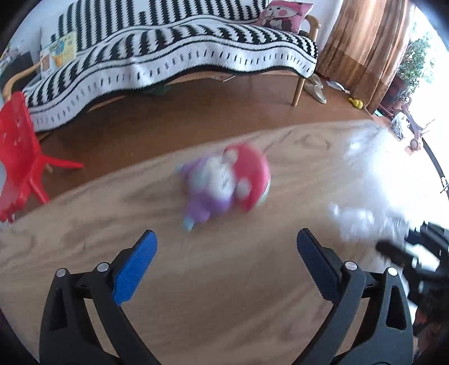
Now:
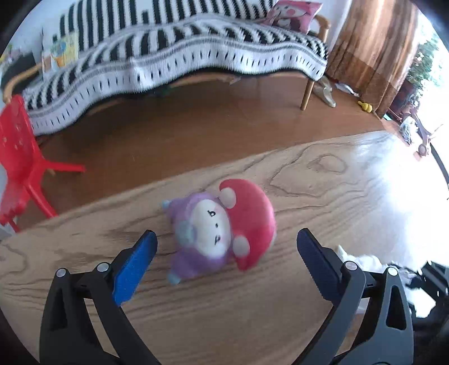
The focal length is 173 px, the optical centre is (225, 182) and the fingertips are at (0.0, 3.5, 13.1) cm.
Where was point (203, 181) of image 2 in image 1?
[207, 153]
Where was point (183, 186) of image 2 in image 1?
[192, 155]
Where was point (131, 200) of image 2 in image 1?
[144, 170]
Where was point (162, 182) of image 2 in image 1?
[172, 154]
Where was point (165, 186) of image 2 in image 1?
[176, 157]
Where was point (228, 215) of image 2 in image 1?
[232, 167]
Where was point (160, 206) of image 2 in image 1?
[173, 170]
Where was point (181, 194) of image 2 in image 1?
[191, 159]
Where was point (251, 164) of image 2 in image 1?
[247, 140]
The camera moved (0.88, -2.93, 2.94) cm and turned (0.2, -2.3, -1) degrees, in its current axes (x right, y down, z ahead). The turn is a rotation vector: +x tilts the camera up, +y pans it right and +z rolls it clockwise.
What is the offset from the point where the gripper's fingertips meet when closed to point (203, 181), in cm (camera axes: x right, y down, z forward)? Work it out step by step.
Match in image 1: (207, 153)
Lens distortion: small
Corrected for the turn = (207, 153) rotated by (-0.2, 2.3, 1) degrees = (215, 153)
Disparity in y = 153 − 181 = -28 px
Pixels from centre = 153 − 182 = -29 px
Depth = (focal length × move down − pixels from centre × move ahead) ÷ disparity = (173 × (-2.93) − (-29) × 2.94) ÷ (-28) = (-506.89 − (-85.26)) ÷ (-28) = -421.63 ÷ (-28) = 15.1 cm
Right of the camera = (x − centre x) × depth ÷ focal length = (203 − 225) × 15.1 ÷ 173 = -1.9 cm
Down from the camera = (y − centre y) × depth ÷ focal length = (181 − 182) × 15.1 ÷ 173 = -0.1 cm
From the fingertips = (right, down, depth) − fingertips = (-1.9, -0.1, 15.1) − (0.0, 3.5, 13.1) = (-1.9, -3.6, 2.0) cm
Is that point where the fingertips would close? no
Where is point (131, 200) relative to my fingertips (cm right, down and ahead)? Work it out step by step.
Match in image 1: (144, 170)
Lens distortion: too large to triangulate
Estimated depth ≈ 13.8 cm
Right of the camera ≈ -8.4 cm
Down from the camera ≈ 1.6 cm
From the fingertips = (right, down, depth) − fingertips = (-8.4, 1.6, 13.8) − (0.0, 3.5, 13.1) = (-8.4, -1.9, 0.7) cm
Is that point where the fingertips would close? no
